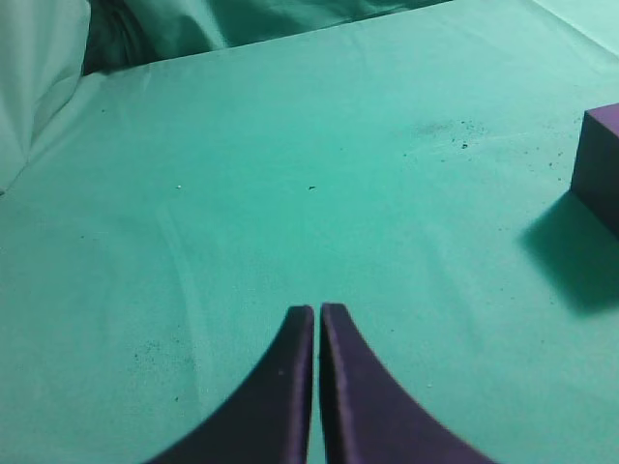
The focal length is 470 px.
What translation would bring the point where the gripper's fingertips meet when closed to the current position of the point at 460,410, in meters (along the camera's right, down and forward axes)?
(0.073, 0.064, 0.117)

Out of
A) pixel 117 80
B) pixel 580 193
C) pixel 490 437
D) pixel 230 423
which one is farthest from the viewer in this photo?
pixel 117 80

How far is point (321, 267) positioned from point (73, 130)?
399 mm

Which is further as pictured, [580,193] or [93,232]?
[93,232]

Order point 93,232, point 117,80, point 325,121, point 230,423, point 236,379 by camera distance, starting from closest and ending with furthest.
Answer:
point 230,423 → point 236,379 → point 93,232 → point 325,121 → point 117,80

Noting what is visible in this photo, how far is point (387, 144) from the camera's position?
1.409 feet

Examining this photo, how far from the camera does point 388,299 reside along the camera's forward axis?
29.9cm

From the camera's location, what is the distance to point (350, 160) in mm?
421

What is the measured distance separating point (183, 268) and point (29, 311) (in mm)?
115

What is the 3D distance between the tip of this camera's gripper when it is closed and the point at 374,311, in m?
0.179

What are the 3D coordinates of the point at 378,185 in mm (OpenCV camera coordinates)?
(56, -25, 388)

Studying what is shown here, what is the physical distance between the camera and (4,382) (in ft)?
1.016

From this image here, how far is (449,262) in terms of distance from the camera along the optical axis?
1.021 ft

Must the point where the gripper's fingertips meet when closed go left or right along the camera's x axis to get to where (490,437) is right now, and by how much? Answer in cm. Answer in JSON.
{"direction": "right", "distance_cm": 8.2}

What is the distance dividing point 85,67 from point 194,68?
16.8 cm

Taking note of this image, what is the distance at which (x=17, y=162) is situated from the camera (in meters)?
0.509

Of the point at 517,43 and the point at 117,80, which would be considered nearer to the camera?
the point at 517,43

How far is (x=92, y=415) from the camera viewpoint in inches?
10.96

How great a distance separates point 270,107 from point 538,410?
0.396 meters

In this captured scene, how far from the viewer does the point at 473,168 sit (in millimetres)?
380

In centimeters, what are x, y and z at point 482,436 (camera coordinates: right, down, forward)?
(8.1, 10.4, 22.6)

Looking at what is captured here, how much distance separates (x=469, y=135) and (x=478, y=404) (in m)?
0.247

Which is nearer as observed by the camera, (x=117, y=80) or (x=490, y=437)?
(x=490, y=437)

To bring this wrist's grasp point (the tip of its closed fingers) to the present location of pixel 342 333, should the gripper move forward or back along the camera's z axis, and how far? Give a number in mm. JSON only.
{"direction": "back", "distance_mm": 20}

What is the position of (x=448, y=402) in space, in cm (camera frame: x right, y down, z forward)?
(7.0, 9.4, 24.1)

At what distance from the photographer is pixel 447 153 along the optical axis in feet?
1.320

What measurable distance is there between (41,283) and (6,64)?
0.953 ft
